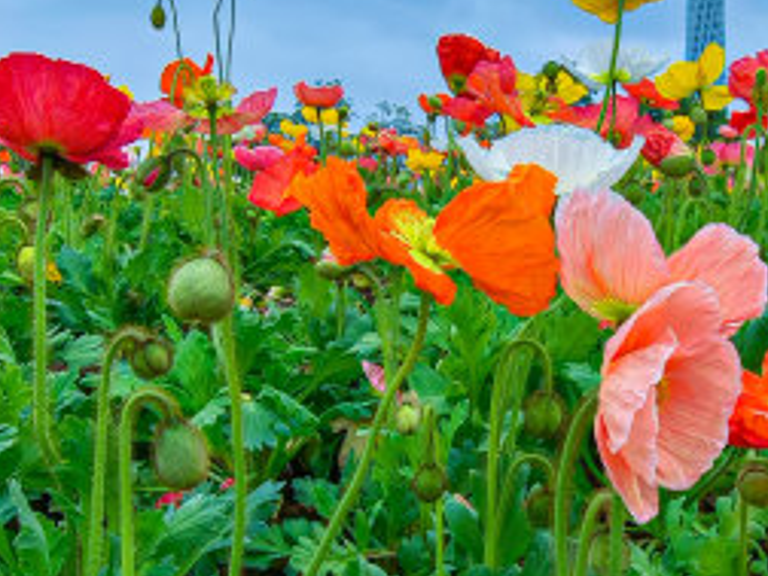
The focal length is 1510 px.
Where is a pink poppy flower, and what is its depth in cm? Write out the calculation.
Position in the image: (665, 394)
Opposite edges: (635, 516), (693, 281)
Size in the image = sqrt((693 - 635)**2 + (516 - 281)**2) = 242 px
Real size ~ 5.1 cm
Distance from the camera = focal length * real size / size in the image = 1510 * 5.1 / 242 = 31.8 cm
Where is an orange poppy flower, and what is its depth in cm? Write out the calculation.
Position in the image: (446, 236)
Opposite edges: (297, 199), (556, 254)
Size in the image = sqrt((556 - 297)**2 + (254 - 199)**2) = 265 px
Real size ~ 6.9 cm
Distance from the camera = focal length * real size / size in the image = 1510 * 6.9 / 265 = 39.3 cm
